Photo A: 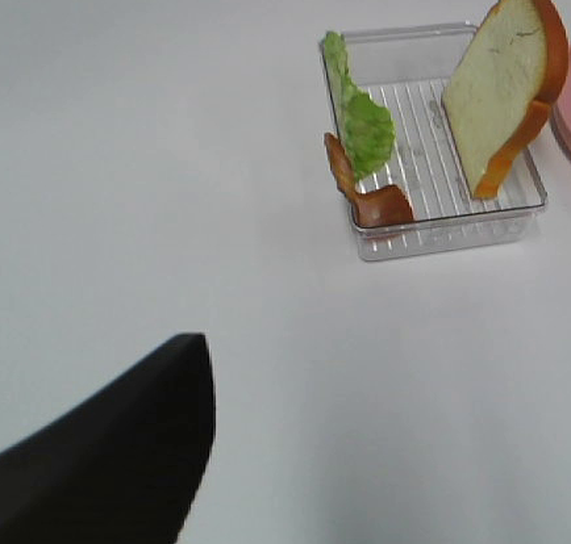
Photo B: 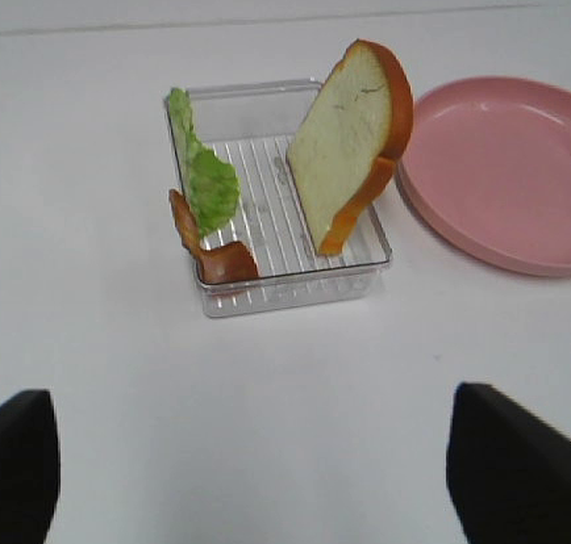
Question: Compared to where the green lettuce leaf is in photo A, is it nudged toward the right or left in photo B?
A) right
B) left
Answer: B

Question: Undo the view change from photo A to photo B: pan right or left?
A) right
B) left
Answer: B

